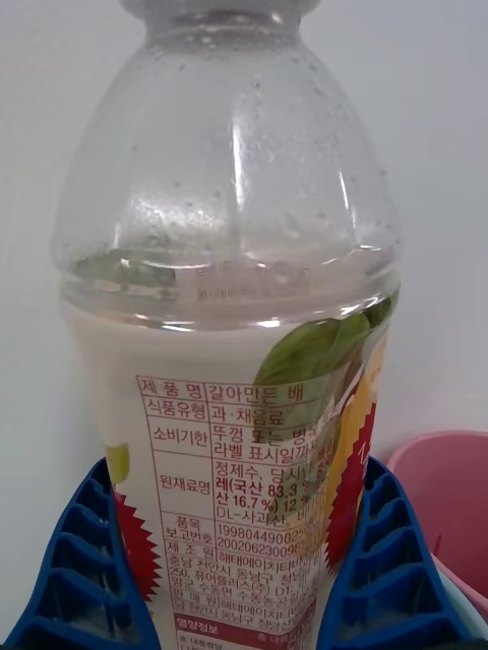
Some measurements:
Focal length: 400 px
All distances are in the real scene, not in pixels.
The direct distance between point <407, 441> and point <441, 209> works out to 16.6 cm.
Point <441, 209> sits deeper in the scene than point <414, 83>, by 3.3 cm.
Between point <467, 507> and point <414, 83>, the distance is 30.8 cm.
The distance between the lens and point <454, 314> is 28.3 cm.
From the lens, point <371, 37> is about 19.8 cm away.
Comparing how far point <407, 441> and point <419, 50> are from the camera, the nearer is point <419, 50>.
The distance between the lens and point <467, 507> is 31.7 cm.
